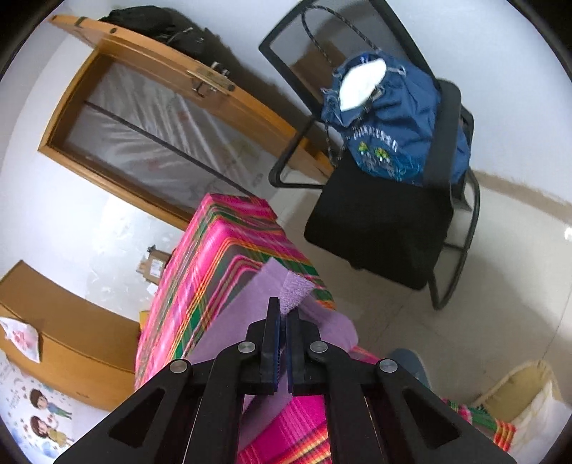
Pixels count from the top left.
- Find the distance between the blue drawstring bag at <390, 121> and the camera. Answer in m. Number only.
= 0.319
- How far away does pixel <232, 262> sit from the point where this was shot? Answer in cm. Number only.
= 27.6
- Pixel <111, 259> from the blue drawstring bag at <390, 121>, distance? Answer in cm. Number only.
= 177.8
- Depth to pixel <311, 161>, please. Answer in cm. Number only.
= 92.3
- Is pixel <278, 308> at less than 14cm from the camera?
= yep
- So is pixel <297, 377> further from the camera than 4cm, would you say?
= yep
